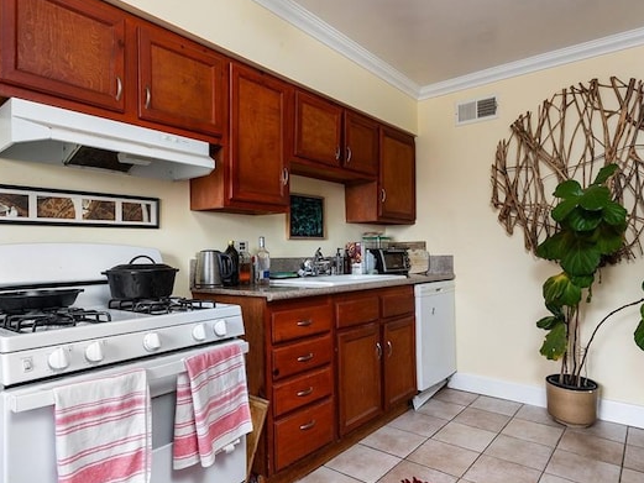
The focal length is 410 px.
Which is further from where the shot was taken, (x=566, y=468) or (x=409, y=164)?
(x=409, y=164)

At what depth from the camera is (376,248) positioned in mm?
3247

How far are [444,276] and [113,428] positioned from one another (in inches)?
104

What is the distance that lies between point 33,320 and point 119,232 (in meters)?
0.72

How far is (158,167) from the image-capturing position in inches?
77.8

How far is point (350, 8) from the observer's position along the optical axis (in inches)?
92.7

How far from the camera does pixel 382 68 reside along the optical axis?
3092 mm

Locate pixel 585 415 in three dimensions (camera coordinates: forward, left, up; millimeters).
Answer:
(2533, -1654, -1094)

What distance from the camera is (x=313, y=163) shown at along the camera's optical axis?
101 inches

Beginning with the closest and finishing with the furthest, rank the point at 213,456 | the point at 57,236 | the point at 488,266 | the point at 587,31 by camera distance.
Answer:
1. the point at 213,456
2. the point at 57,236
3. the point at 587,31
4. the point at 488,266

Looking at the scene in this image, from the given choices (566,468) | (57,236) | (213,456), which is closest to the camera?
(213,456)

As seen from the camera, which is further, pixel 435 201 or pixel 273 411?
pixel 435 201

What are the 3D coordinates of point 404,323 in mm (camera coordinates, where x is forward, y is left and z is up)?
(2785, -568, -558)

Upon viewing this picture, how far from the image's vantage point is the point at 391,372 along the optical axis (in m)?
2.62

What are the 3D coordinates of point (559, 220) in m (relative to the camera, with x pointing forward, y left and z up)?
(2.32, -1.36, 0.12)

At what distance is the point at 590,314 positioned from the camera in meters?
2.78

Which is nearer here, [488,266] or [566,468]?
[566,468]

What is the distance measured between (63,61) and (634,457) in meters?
3.30

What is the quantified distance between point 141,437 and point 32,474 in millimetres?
262

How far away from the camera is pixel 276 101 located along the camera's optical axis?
7.63 feet

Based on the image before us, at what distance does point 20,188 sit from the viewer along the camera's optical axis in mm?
1632

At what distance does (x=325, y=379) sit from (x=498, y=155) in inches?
86.7

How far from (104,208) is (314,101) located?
1.39 meters
